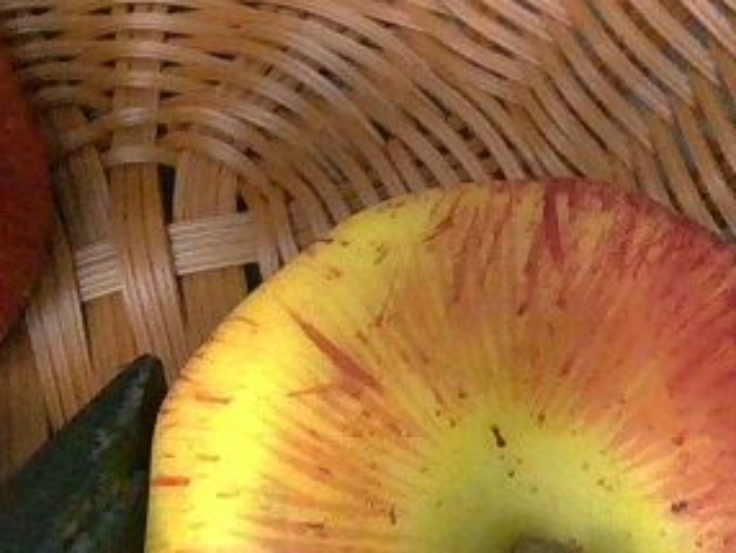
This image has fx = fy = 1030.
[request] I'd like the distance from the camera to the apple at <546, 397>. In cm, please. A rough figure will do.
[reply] Roughly 8 centimeters.
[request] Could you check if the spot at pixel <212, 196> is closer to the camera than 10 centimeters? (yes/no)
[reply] no
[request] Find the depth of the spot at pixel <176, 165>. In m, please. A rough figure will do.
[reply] Somewhere near 0.17 meters.
